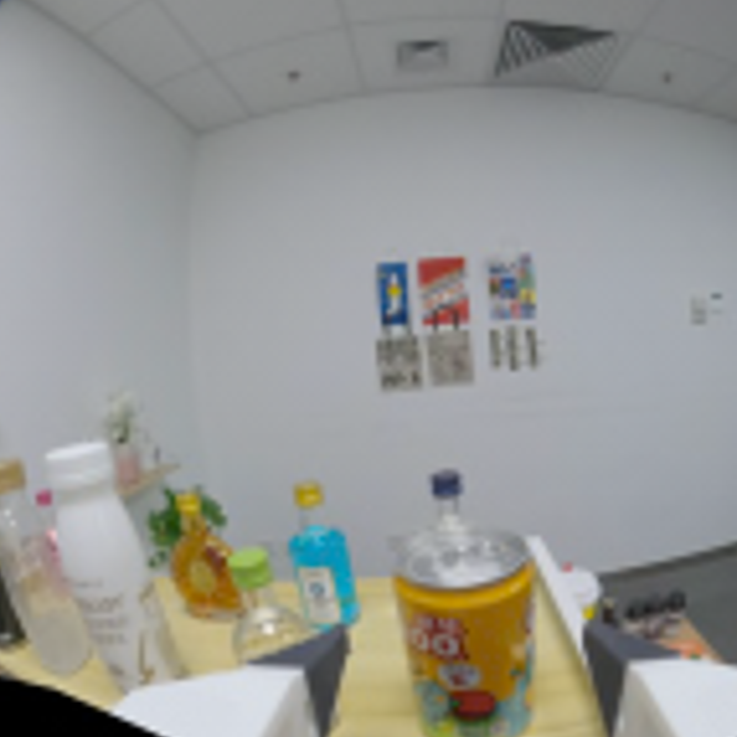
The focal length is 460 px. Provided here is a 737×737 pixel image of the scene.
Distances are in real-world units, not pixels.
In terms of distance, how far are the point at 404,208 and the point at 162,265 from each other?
1128 millimetres

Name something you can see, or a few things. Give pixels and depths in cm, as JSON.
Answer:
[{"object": "orange-yellow bottle", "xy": [203, 569], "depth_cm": 28.3}, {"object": "white cap", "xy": [79, 466], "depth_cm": 17.7}, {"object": "green lid", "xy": [249, 564], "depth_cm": 16.6}, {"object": "dark blue cap", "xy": [445, 481], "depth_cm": 25.7}, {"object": "yellow canister", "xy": [466, 646], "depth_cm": 13.4}, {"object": "ceiling vent", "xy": [554, 43], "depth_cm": 144.0}]

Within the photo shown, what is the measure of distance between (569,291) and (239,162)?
1.73 meters

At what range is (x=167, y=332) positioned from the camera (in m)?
1.90

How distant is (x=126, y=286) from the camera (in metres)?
1.61

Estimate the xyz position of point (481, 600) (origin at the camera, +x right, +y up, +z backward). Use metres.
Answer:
(0.036, -0.078, -0.134)

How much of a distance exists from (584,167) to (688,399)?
124.1 centimetres

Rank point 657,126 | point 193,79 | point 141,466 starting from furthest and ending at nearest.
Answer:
point 657,126 → point 193,79 → point 141,466

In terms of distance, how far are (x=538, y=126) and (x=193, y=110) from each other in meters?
1.70

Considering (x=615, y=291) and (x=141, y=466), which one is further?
(x=615, y=291)

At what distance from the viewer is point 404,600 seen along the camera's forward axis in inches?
5.84

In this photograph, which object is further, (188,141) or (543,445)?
(188,141)

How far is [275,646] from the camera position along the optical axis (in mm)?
162

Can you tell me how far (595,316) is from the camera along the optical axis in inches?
72.15

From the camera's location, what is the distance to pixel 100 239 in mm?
1428

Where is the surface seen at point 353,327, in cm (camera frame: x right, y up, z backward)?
(-7.3, 18.3, -198.7)

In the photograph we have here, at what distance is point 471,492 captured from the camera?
75.95 inches

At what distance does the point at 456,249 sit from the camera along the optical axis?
1917 mm
